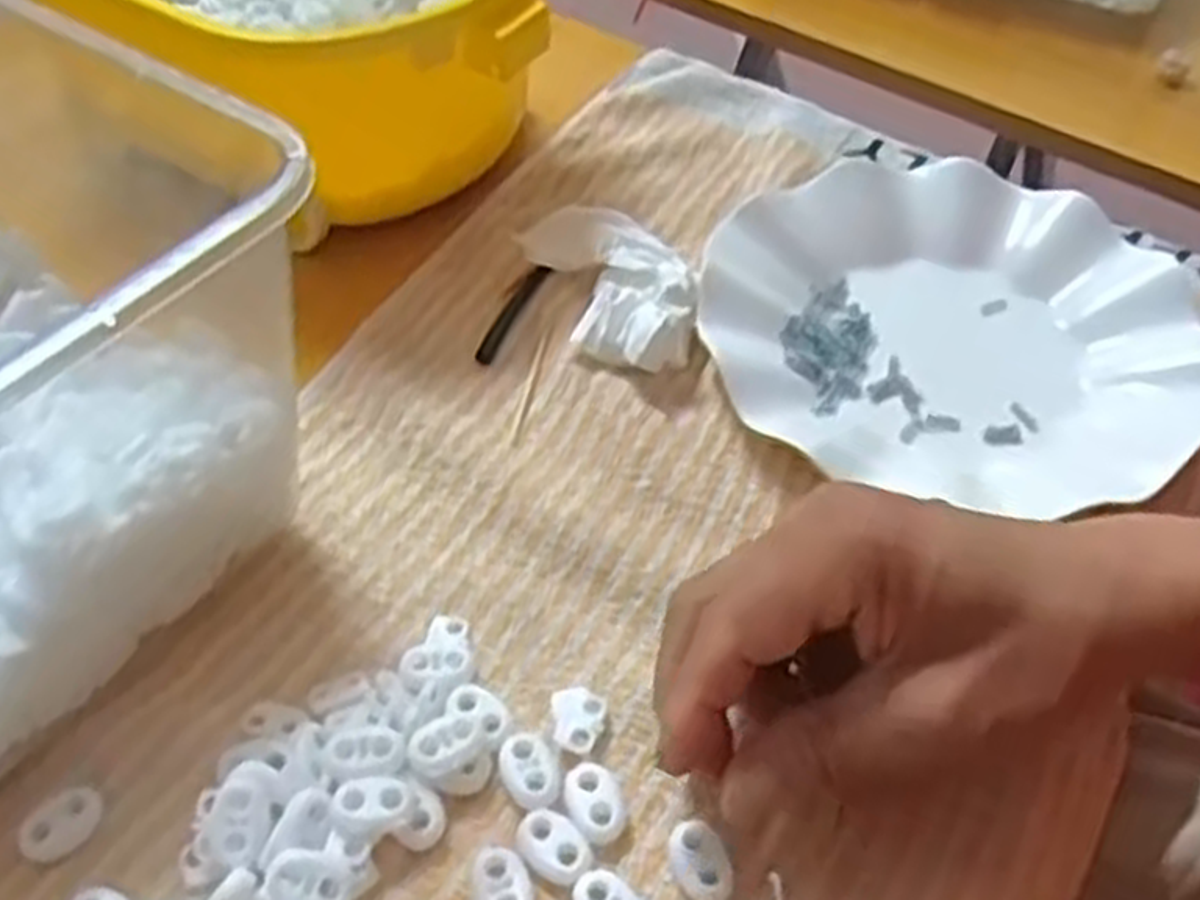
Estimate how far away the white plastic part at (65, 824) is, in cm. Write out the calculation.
Edge pixels: (23, 857), (99, 791)
True span ≈ 2.8 cm
Span in pixels = √((99 − 23)² + (857 − 791)²) = 101 px
Focal length ≈ 1220 px
Distance = focal length × true span / span in pixels = 1220 × 2.8 / 101 = 33.8 cm
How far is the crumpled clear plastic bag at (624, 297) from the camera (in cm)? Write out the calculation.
Edge pixels: (528, 262), (687, 262)
True span ≈ 6.1 cm
Span in pixels = 687 − 528 = 159 px
Distance = focal length × true span / span in pixels = 1220 × 6.1 / 159 = 46.8 cm
